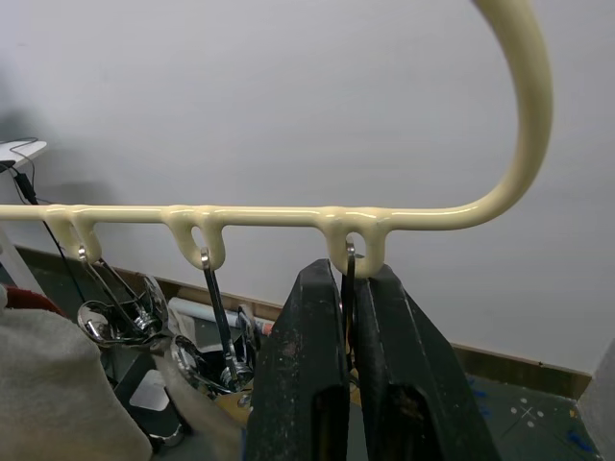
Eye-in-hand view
Input: What distance separates pixel (x=379, y=222) from the camera?
Output: Approximately 86 mm.
Input: What is the direct line distance between pixel (x=268, y=366) and pixel (x=332, y=344)?
Output: Best guess: 11 mm.
Input: Could you estimate how far pixel (x=332, y=344) is from the camera?
Output: About 66 mm.
Input: Is pixel (x=36, y=395) more than 150 mm from where the picture was taken?
Output: Yes.
Input: what depth is pixel (x=526, y=35) at
Output: Around 68 mm.
Input: need distance pixel (x=383, y=351) to pixel (x=482, y=209)
Output: Estimated: 37 mm.
Input: Pixel (x=383, y=351) — depth?
Output: Somewhere near 65 mm.
